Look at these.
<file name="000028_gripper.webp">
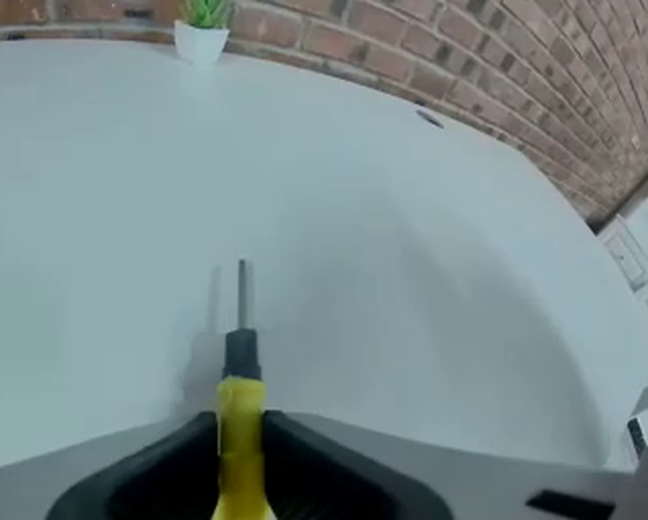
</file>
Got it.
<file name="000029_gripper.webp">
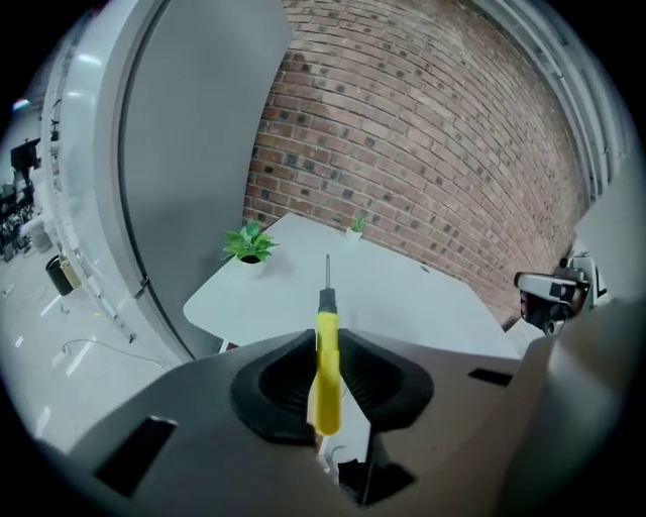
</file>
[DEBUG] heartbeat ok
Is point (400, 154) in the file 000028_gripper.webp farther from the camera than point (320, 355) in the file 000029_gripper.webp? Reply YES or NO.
YES
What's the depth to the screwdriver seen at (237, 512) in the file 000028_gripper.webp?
8.7 cm
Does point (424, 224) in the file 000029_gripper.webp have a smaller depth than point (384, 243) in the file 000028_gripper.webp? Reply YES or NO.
NO
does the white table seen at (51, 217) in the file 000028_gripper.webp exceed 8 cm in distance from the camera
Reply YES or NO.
YES
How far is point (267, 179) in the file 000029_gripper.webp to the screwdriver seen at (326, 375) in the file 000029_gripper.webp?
72.0 cm
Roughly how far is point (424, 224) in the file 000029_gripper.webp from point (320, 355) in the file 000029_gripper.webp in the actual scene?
78.4 cm
